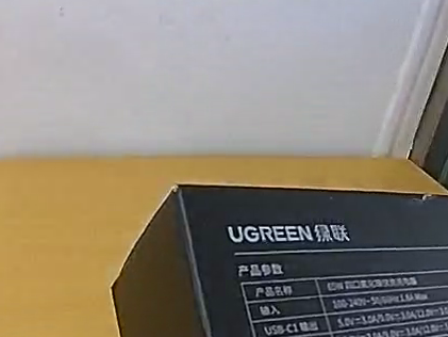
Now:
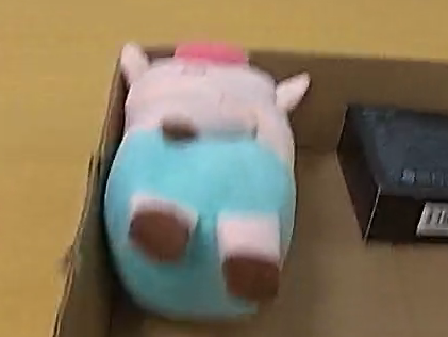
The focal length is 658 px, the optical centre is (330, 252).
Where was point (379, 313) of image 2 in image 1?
out of view
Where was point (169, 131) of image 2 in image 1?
out of view
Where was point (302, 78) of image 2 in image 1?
out of view
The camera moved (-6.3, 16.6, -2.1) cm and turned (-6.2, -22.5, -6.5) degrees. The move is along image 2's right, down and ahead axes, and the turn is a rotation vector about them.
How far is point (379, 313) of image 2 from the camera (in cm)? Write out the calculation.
Same point in image 1: out of view, so can't triangulate
Depth ≈ 37.4 cm
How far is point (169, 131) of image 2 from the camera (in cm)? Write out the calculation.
Same point in image 1: out of view, so can't triangulate
Depth ≈ 31.1 cm
